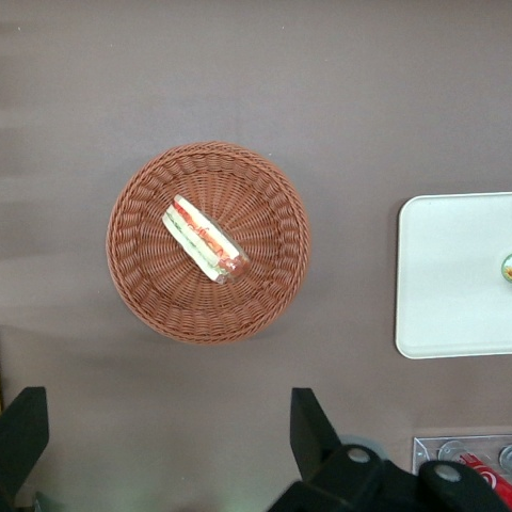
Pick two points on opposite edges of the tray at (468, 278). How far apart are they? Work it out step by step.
Physical size: about 25.5 cm
Edge pixels: (468, 194), (468, 355)
Size in pixels = 355 - 194 = 161 px
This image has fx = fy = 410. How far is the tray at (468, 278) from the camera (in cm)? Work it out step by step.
Distance from the camera = focal length * physical size / size in pixels = 410 * 25.5 / 161 = 64.9 cm
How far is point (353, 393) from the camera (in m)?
0.669
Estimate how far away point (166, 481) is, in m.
0.681
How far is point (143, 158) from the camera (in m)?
0.605
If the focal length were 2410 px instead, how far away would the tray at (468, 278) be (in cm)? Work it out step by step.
Distance from the camera = focal length * physical size / size in pixels = 2410 * 25.5 / 161 = 381.7 cm
